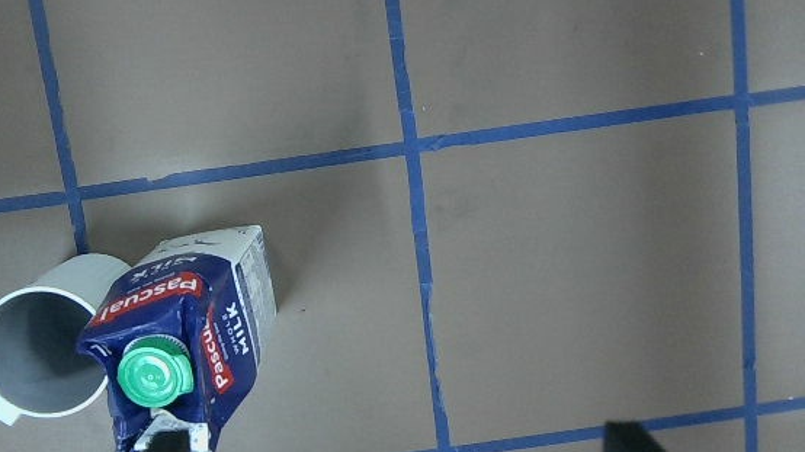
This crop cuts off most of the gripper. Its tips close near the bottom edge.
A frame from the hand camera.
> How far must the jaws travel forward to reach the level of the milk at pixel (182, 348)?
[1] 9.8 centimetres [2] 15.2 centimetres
2
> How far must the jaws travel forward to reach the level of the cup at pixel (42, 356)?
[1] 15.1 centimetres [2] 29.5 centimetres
2
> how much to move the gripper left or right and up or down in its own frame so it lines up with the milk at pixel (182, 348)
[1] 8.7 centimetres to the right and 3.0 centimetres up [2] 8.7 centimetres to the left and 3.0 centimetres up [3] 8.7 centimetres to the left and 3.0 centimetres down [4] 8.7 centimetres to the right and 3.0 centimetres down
3
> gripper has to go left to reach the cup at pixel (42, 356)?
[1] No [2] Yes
2
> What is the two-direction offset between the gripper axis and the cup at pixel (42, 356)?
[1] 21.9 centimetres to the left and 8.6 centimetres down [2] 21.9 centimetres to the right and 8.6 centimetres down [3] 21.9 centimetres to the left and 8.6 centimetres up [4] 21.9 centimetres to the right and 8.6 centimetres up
1
